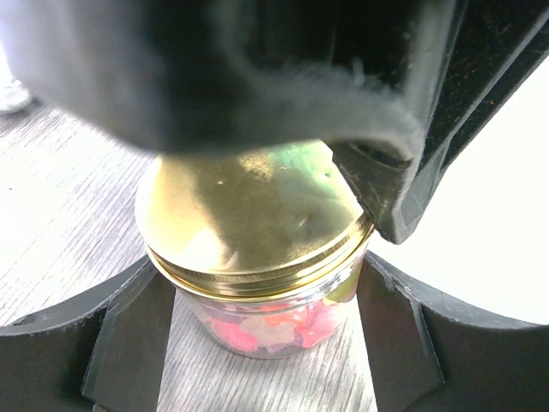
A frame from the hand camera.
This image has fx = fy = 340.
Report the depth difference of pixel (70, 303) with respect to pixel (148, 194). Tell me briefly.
Just about -1.2in.
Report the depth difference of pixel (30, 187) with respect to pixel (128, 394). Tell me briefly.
Just about 4.5in.
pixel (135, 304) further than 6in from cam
No
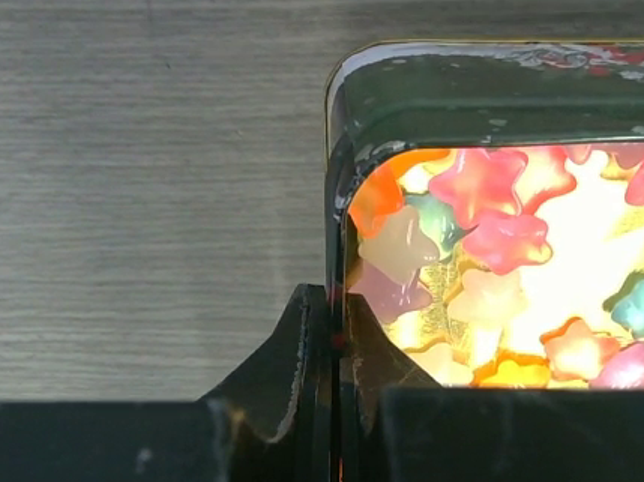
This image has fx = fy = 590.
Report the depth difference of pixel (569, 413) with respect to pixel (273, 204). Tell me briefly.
Just about -6.6in.
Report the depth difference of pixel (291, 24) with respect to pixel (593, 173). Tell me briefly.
Just about 1.2in.
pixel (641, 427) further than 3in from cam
No
